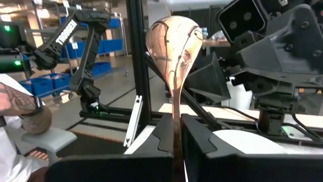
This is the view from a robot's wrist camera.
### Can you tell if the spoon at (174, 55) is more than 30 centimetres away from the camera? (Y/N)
N.

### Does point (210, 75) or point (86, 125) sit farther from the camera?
Point (86, 125).

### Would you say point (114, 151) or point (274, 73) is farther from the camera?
Point (114, 151).

